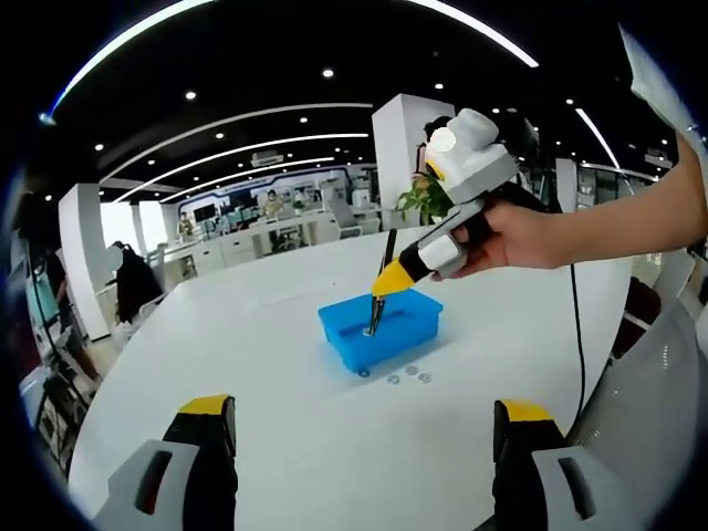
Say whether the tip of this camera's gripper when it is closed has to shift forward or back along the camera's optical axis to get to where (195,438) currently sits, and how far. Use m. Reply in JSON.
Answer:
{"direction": "back", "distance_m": 0.060}

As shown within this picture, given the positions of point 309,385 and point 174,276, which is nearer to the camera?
point 309,385

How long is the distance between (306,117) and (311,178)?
177.8cm

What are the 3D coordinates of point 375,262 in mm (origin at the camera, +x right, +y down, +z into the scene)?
(28, -76, 757)

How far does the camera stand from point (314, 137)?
3.760m

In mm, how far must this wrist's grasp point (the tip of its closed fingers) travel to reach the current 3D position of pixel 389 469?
131

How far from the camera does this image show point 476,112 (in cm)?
14.0

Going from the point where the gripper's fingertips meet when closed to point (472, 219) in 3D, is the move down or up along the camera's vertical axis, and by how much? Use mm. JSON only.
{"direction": "up", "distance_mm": 112}

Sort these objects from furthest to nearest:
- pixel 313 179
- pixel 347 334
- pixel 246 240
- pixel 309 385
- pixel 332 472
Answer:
pixel 313 179
pixel 246 240
pixel 347 334
pixel 309 385
pixel 332 472

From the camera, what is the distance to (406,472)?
16.6cm

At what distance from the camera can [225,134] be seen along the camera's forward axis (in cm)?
270.5

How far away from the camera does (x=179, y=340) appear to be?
16.11 inches

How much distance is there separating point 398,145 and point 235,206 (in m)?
3.812

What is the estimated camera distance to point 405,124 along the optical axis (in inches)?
93.34

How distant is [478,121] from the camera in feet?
0.448

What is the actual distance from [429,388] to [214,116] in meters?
3.764

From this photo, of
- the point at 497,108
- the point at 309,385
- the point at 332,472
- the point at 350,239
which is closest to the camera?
the point at 332,472

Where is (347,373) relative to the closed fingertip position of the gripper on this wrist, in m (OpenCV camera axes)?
(-0.030, 0.063, 0.195)

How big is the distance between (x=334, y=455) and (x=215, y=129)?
4.146 m

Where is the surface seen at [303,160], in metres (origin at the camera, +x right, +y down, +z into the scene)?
(-1.400, -2.766, 4.503)

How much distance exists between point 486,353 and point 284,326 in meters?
0.368

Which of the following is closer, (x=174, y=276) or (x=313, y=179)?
(x=174, y=276)

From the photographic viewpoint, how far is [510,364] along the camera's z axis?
0.897ft

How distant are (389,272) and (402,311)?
0.798 ft

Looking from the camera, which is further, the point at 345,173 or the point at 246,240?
the point at 345,173

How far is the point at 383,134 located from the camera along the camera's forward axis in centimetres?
284.2

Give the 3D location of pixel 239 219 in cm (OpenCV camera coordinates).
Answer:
(-267.4, -139.5, 424.1)
